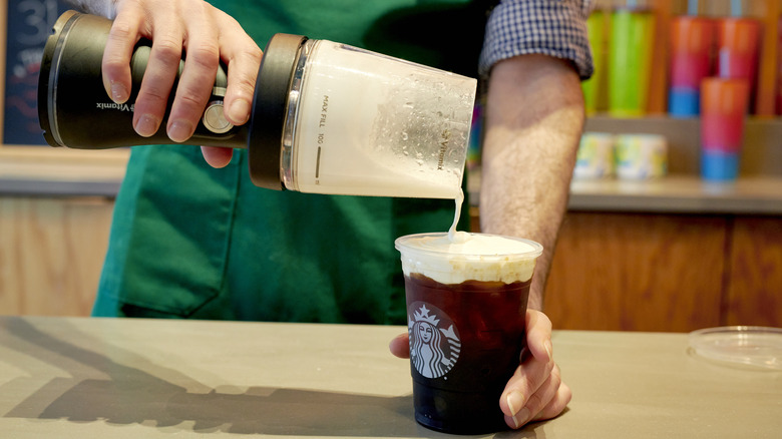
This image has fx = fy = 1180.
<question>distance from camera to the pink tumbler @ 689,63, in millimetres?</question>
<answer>1865 millimetres</answer>
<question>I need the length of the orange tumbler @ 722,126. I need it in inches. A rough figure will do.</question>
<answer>6 inches</answer>
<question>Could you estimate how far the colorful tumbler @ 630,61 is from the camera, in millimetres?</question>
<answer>1881 millimetres</answer>
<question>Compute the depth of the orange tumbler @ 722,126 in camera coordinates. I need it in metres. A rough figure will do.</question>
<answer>1.82 metres</answer>
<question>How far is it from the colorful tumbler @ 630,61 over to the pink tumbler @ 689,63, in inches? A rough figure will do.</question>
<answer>4 inches</answer>
